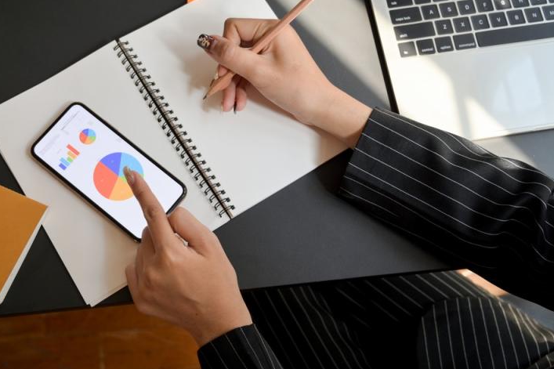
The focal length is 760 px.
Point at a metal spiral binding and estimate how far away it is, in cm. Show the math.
Location: (175, 131)
Endpoints: (117, 39), (229, 215)
Span in pixels = √((229 - 117)² + (215 - 39)²) = 209 px
Physical span ≈ 20.9 cm
Depth = focal length × physical span / span in pixels = 760 × 20.9 / 209 = 76.0 cm
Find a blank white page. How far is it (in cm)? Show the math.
Location: (227, 135)
Endpoints: (176, 10), (280, 188)
Span in pixels = √((280 - 176)² + (188 - 10)²) = 206 px
Physical span ≈ 20.9 cm
Depth = focal length × physical span / span in pixels = 760 × 20.9 / 206 = 77.1 cm
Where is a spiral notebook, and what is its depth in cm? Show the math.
Location: (162, 128)
Endpoints: (27, 195), (255, 92)
Span in pixels = √((255 - 27)² + (195 - 92)²) = 250 px
Physical span ≈ 25.2 cm
Depth = focal length × physical span / span in pixels = 760 × 25.2 / 250 = 76.6 cm
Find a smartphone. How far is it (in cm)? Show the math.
Location: (103, 167)
Endpoints: (47, 128), (169, 211)
Span in pixels = √((169 - 47)² + (211 - 128)²) = 148 px
Physical span ≈ 14.6 cm
Depth = focal length × physical span / span in pixels = 760 × 14.6 / 148 = 75.0 cm
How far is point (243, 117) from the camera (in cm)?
76.9
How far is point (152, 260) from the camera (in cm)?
69.7
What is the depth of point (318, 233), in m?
0.742
